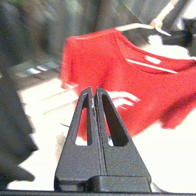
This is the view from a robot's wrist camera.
Along the viewing direction, how far away is the garment seen at column 143, row 82? Measure in millimeters.
582 mm
Please report the distance between the lens and the spot at column 182, row 95. Measure in millimeters.
598 mm
What is the distance between the camera and the spot at column 110, row 63? Measure in millimeters.
575 mm
What's the camera depth reading for the spot at column 133, row 72? Measure in millimeters.
574 mm
Judging from the image, how far is the spot at column 101, row 68 from the garment seen at column 143, row 82? Measure in millimeters.
142 mm
The spot at column 182, row 95 from the spot at column 126, row 52, distance? Measure in millimeters.
233 mm
Checking: how far is the spot at column 181, row 95 from the spot at column 133, row 72? Measure in millimeters.
174 mm
